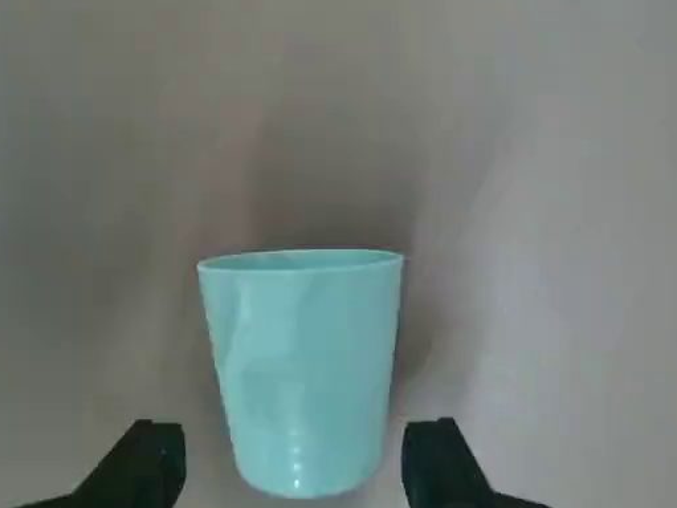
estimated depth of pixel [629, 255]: 217 millimetres
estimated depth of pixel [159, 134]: 235 millimetres
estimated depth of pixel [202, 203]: 233 millimetres
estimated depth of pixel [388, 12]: 228 millimetres
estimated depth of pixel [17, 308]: 239 millimetres
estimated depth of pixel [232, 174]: 232 millimetres
